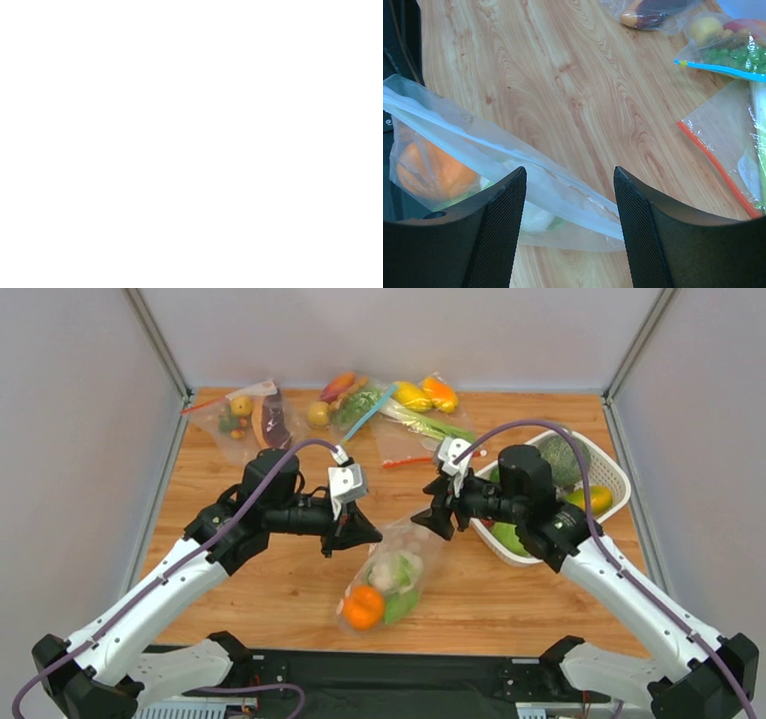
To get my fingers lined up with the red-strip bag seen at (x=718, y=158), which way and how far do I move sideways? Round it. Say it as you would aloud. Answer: ten inches to the right
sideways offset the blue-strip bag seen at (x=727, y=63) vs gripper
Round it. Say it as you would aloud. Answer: eleven inches to the right
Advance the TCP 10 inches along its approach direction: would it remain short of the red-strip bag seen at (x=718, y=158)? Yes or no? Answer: no
